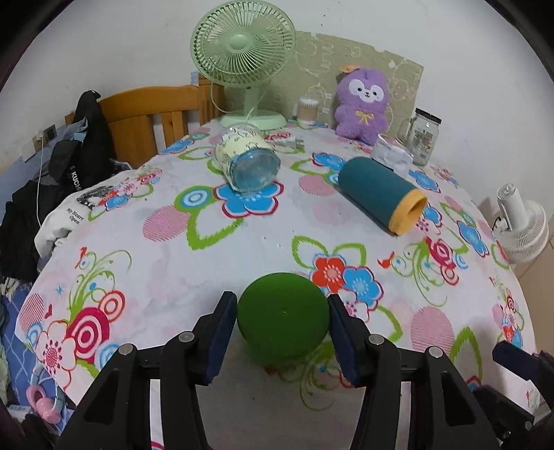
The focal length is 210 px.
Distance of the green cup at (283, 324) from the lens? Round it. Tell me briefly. Seen from the camera, the green cup at (283, 324) lies at a depth of 10 cm.
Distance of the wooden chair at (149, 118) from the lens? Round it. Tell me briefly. Seen from the camera, the wooden chair at (149, 118) lies at a depth of 58 cm.
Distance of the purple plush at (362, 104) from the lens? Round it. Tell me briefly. Seen from the camera, the purple plush at (362, 104) lies at a depth of 41 cm.
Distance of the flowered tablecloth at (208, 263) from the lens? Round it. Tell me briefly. Seen from the camera, the flowered tablecloth at (208, 263) lies at a depth of 18 cm.
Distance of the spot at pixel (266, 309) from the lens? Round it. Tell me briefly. Seen from the camera, the spot at pixel (266, 309) lies at a depth of 11 cm.
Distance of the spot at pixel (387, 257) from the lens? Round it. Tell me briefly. Seen from the camera, the spot at pixel (387, 257) lies at a depth of 20 cm.
